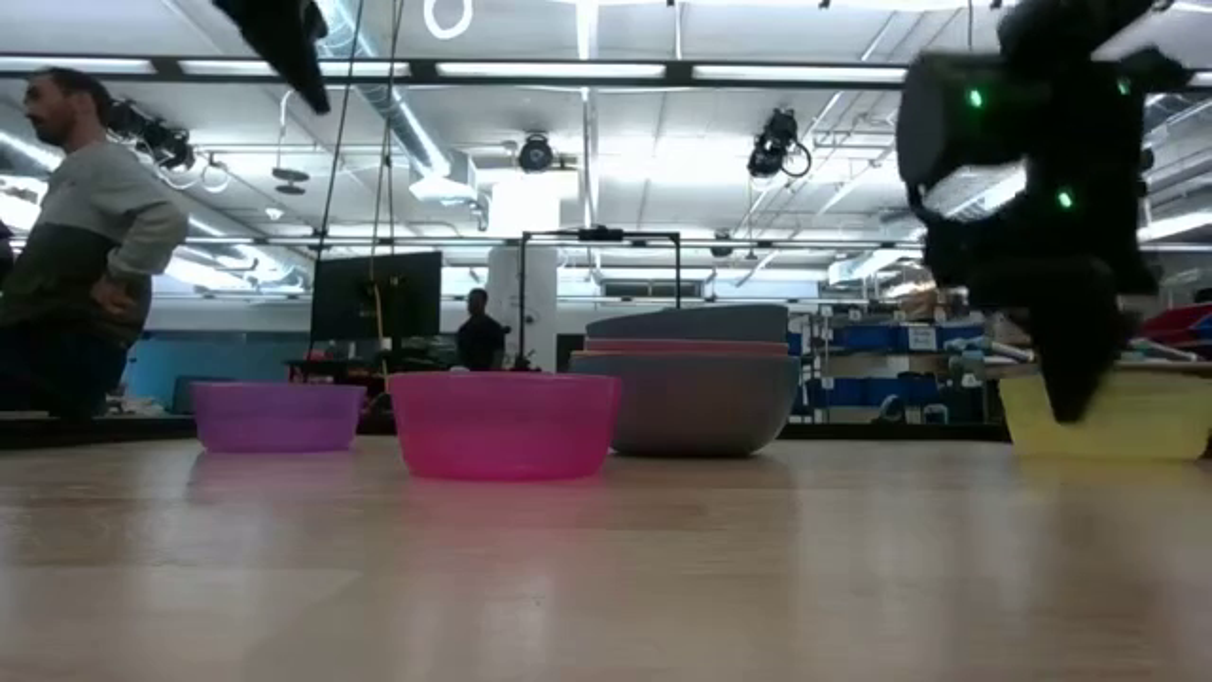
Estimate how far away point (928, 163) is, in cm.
36.0
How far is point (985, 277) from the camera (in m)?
0.333
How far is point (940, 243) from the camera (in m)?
0.396
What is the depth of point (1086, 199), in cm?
35.1
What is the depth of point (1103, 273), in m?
0.299
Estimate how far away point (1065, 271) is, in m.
0.306
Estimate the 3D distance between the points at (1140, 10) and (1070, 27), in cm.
4.9
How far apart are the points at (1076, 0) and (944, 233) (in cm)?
13.5
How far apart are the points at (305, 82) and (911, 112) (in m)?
0.397
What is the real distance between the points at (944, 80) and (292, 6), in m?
0.405
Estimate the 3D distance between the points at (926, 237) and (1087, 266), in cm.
10.8
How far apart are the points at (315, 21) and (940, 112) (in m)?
0.430
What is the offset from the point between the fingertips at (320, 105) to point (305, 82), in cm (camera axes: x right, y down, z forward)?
0.0, -0.7, -2.2
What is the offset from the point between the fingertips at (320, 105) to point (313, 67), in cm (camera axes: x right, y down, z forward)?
0.6, -1.7, -2.4
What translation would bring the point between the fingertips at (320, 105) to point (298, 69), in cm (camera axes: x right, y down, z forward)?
-0.3, -1.4, -2.7
